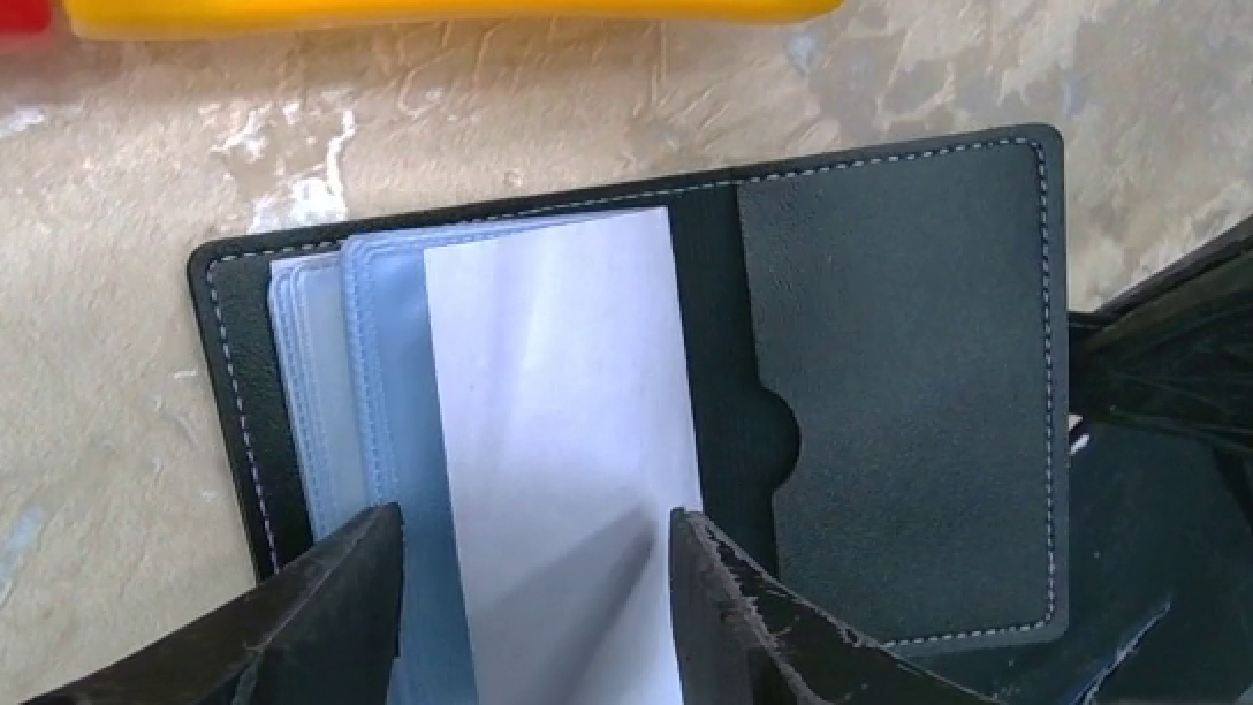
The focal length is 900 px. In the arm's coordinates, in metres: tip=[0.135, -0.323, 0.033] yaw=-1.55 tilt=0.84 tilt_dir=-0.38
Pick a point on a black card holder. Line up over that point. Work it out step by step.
Black card holder: pixel (876, 298)
Spot straight below the gripper: (531, 528)
Offset right in the image ≈ 0.066 m
Offset up in the image ≈ 0.038 m
Image right, in the arm's axes = (cos(yaw), sin(yaw)) = (cos(-1.55), sin(-1.55)) = (0.021, -1.000)
Image up, in the arm's axes = (-sin(yaw), cos(yaw)) = (1.000, 0.021)
Move = offset right × image right + offset up × image up = 0.066 × (0.021, -1.000) + 0.038 × (1.000, 0.021) = (0.039, -0.065) m
Target = tip + move = (0.135, -0.323) + (0.039, -0.065) = (0.174, -0.388) m
Distance to move = √(0.039² + (-0.065)²) = 0.076 m
Lined up before the move (within 0.02 m)? 0.076 ≥ 0.02, so no
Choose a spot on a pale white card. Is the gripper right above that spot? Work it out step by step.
Pale white card: pixel (558, 337)
Spot straight below the gripper: (531, 528)
Offset right in the image ≈ 0.004 m
Offset up in the image ≈ 0.031 m
Image right, in the arm's axes = (cos(yaw), sin(yaw)) = (cos(-1.55), sin(-1.55)) = (0.021, -1.000)
Image up, in the arm's axes = (-sin(yaw), cos(yaw)) = (1.000, 0.021)
Move = offset right × image right + offset up × image up = 0.004 × (0.021, -1.000) + 0.031 × (1.000, 0.021) = (0.031, -0.003) m
Target = tip + move = (0.135, -0.323) + (0.031, -0.003) = (0.166, -0.326) m
Distance to move = √(0.031² + (-0.003)²) = 0.031 m
Lined up (within 0.02 m)? 0.031 ≥ 0.02, so no
